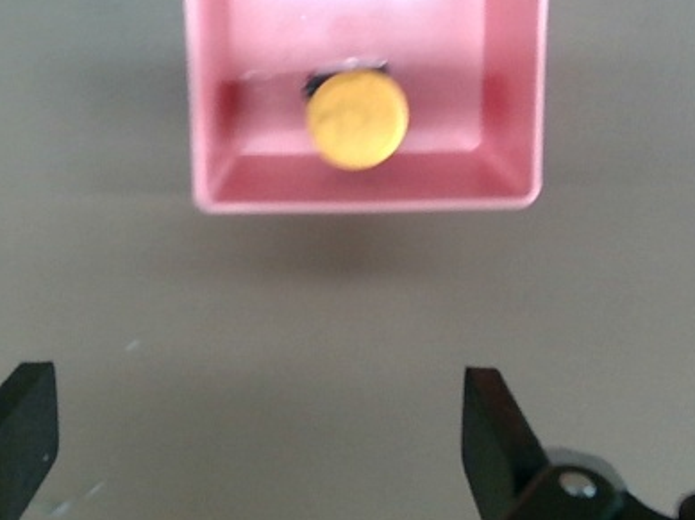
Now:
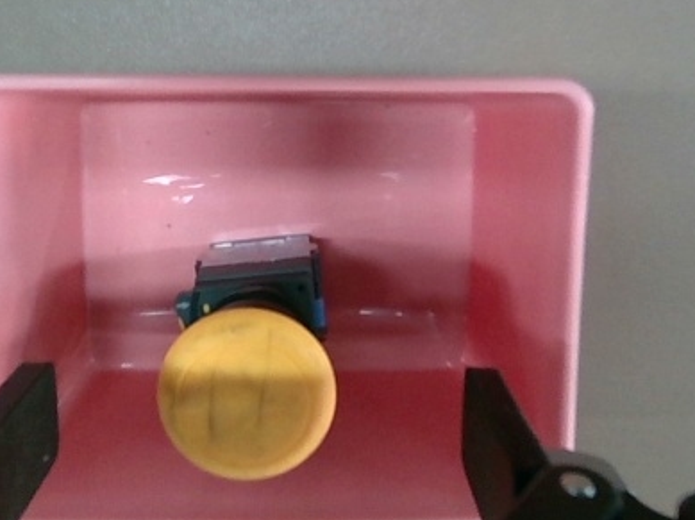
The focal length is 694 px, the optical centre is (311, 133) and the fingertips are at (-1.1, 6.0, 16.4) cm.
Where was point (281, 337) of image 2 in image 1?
[376, 85]
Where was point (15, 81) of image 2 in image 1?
out of view
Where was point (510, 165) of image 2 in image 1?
[503, 8]
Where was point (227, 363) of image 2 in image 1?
[347, 98]
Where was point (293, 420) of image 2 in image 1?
[383, 131]
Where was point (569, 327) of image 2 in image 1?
[536, 100]
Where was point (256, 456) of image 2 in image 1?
[362, 151]
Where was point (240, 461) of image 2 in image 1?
[353, 155]
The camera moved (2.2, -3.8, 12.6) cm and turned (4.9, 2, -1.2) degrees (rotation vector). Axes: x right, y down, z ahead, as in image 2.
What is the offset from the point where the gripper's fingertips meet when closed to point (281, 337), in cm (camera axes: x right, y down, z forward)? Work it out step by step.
Same point in image 1: (376, 85)
Lens distortion: small
With the camera's turn undone = (376, 85) rotated by (-4.9, -2, 1.2) degrees = (352, 146)
Shift in y = 146 − 337 = -191 px
Pixels from centre = 146 − 133 = 13 px
Depth = (focal length × move down − pixels from centre × move ahead) / shift = (694 × (-3.8) − 13 × 12.6) / (-191) = (-2637.2 − 163.8) / (-191) = -2801 / (-191) = 14.7 cm
Right of the camera = (x − centre x) × depth / focal length = (281 − 311) × 14.7 / 694 = -0.6 cm
Down from the camera = (y − centre y) × depth / focal length = (337 − 133) × 14.7 / 694 = 4.3 cm
From the fingertips = (right, down, depth) − fingertips = (-0.6, 4.3, 14.7) − (-1.1, 6.0, 16.4) = (0.5, -1.7, -1.7) cm
Would closing now pinch that exact spot? maybe
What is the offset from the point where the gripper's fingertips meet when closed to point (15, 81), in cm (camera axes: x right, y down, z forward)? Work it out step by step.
Same point in image 1: out of view, so can't triangulate
Depth by eye ≈ 15.3 cm
Right of the camera = (x − centre x) × depth / focal length = (15 − 311) × 15.3 / 694 = -6.5 cm
Down from the camera = (y − centre y) × depth / focal length = (81 − 133) × 15.3 / 694 = -1.1 cm
From the fingertips = (right, down, depth) − fingertips = (-6.5, -1.1, 15.3) − (-1.1, 6.0, 16.4) = (-5.4, -7.1, -1.1) cm
Would closing now pinch that exact spot? no
